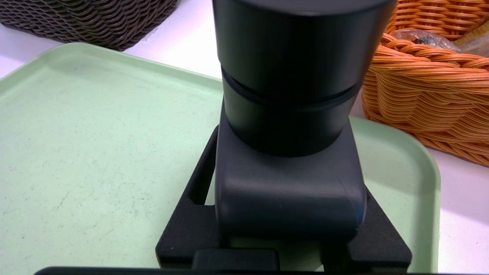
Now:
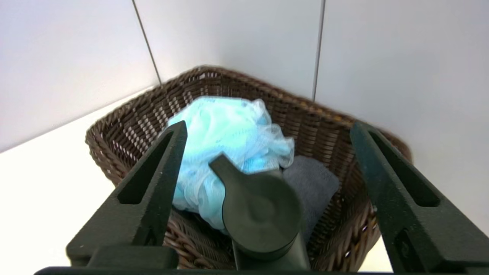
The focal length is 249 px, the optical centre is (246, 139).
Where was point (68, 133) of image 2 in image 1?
out of view
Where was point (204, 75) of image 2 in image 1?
out of view
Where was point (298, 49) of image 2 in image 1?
out of view
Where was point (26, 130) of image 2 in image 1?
out of view
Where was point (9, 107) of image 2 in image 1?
out of view
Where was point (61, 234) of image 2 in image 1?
out of view
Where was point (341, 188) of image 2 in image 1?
out of view
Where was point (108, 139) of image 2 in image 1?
out of view
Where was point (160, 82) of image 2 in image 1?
out of view
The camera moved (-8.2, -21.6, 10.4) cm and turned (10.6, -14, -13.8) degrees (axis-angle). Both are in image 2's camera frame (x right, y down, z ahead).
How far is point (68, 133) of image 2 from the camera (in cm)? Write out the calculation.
Match in image 1: out of view, so can't triangulate
Estimated depth ≈ 45.2 cm
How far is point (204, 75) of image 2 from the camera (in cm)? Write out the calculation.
Match in image 1: out of view, so can't triangulate
Estimated depth ≈ 36.1 cm
